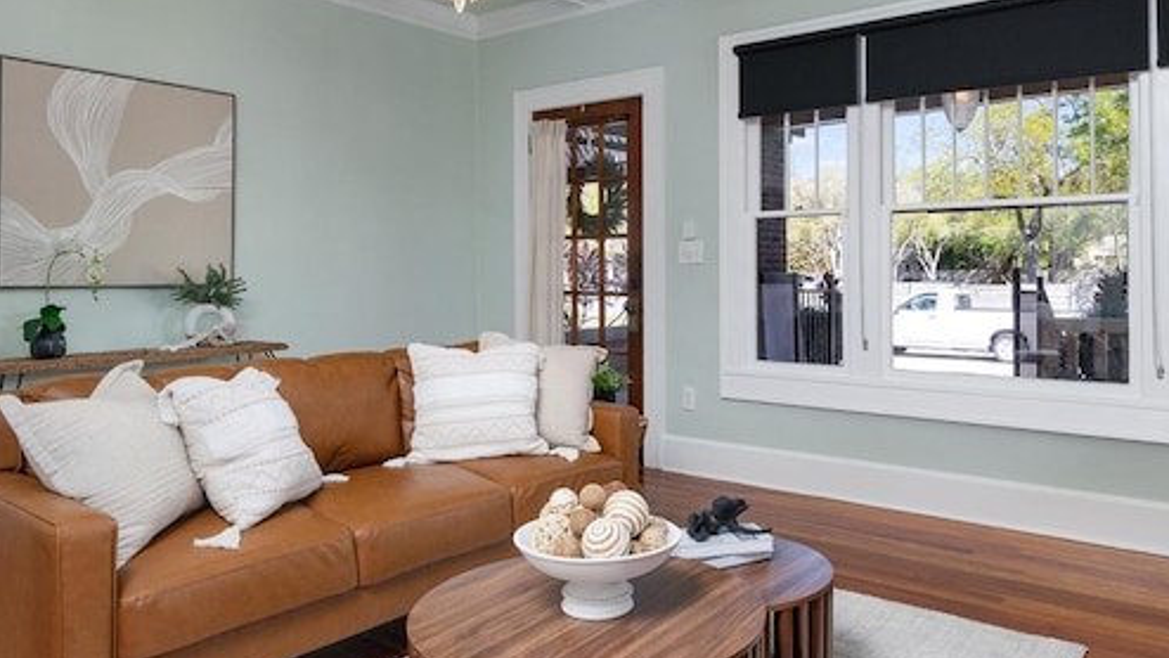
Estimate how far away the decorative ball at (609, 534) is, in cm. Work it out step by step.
Edges: (580, 537), (632, 537)
True size: about 10.3 cm
Size in pixels = 632 - 580 = 52 px
Focal length: about 870 px
Depth = focal length * true size / size in pixels = 870 * 10.3 / 52 = 172.3 cm
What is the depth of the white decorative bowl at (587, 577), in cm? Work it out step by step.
Edges: (513, 541), (679, 539)
True size: about 34.1 cm
Size in pixels = sqrt((679 - 513)^2 + (541 - 539)^2) = 166 px
Depth = focal length * true size / size in pixels = 870 * 34.1 / 166 = 178.7 cm
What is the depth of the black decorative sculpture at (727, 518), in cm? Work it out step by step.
Edges: (688, 537), (769, 529)
True size: about 22.1 cm
Size in pixels = sqrt((769 - 688)^2 + (537 - 529)^2) = 81 px
Depth = focal length * true size / size in pixels = 870 * 22.1 / 81 = 237.4 cm
